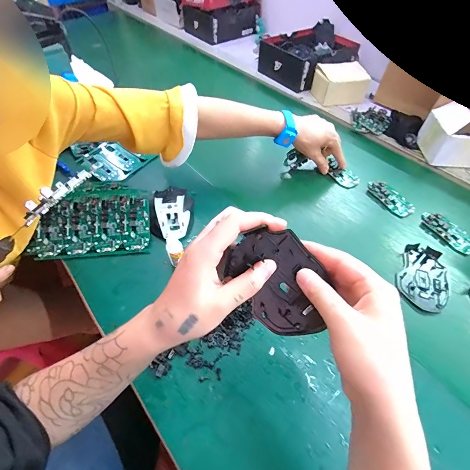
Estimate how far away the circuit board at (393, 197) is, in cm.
57.5
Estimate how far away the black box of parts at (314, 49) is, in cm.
89.9
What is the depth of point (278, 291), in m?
0.258
